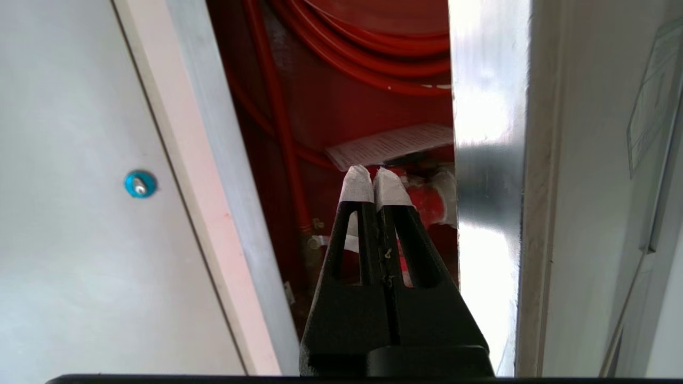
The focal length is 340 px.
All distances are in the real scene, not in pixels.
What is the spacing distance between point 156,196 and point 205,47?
0.36 metres

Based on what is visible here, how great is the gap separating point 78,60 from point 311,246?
0.45 metres

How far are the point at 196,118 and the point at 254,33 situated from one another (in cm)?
18.1

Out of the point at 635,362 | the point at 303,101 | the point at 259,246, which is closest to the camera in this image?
the point at 259,246

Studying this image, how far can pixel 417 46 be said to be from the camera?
19.08 inches

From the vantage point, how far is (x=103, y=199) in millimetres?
598

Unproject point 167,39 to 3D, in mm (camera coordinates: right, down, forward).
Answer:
(-259, -223, 503)

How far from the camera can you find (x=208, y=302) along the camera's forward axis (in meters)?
0.71

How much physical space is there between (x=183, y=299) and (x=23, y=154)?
36.2 cm

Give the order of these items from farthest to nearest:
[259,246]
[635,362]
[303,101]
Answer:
[635,362] > [303,101] > [259,246]

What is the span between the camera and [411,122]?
1.979 feet

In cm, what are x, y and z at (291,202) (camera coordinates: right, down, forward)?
(-8.6, 1.5, 54.7)

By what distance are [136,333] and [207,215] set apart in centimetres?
31.3

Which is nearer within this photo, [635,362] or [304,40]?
[304,40]

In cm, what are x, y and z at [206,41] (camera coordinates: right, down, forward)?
(-14.3, -15.5, 35.5)

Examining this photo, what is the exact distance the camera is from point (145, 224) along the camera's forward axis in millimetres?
628

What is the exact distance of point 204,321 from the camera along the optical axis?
72.0 cm

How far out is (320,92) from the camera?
0.56m

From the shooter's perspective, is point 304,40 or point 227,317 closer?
point 304,40

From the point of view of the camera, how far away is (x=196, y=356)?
74.4 cm

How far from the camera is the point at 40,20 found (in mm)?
496

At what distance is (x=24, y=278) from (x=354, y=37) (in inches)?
27.71

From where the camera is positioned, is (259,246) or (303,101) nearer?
(259,246)
